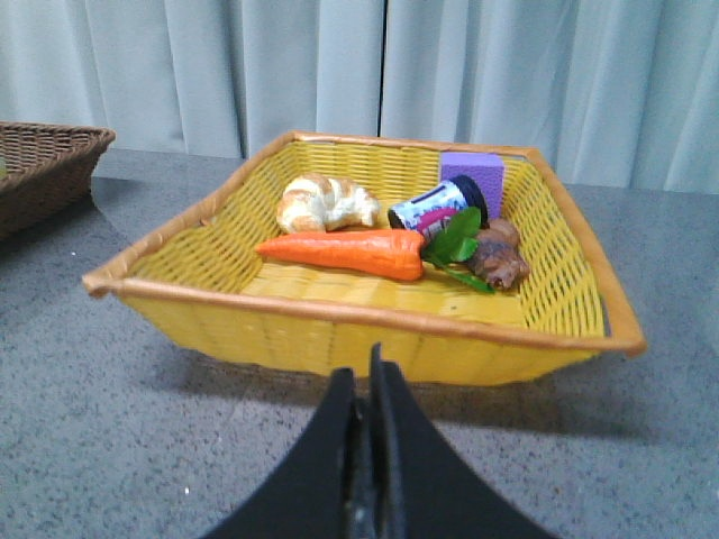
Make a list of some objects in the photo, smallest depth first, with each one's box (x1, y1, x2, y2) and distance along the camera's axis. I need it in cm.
1. yellow basket: [83, 131, 646, 385], 38.2 cm
2. brown ginger root: [466, 218, 530, 291], 43.4 cm
3. orange carrot: [255, 229, 425, 281], 43.5 cm
4. can: [388, 175, 488, 240], 47.4 cm
5. croissant: [276, 173, 380, 234], 49.8 cm
6. brown wicker basket: [0, 121, 116, 239], 51.6 cm
7. purple block: [439, 152, 504, 219], 52.0 cm

